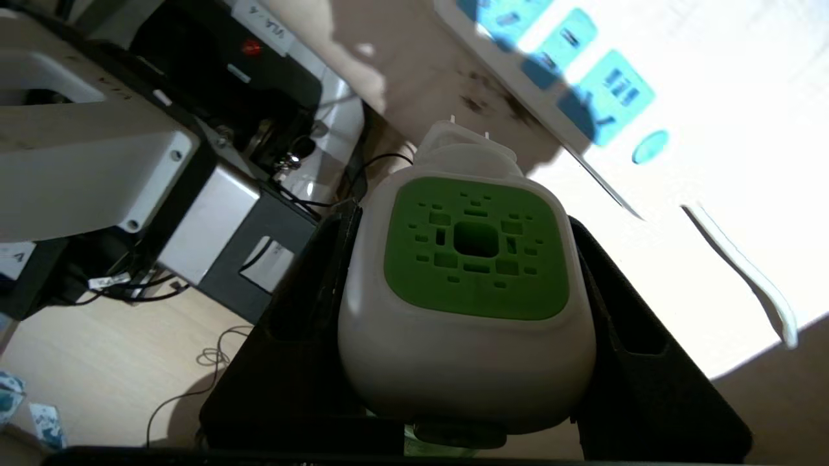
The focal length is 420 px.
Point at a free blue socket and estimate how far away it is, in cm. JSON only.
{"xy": [545, 65], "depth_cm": 19.4}
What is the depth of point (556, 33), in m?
0.189
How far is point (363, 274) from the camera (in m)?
0.081
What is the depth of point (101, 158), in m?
0.328
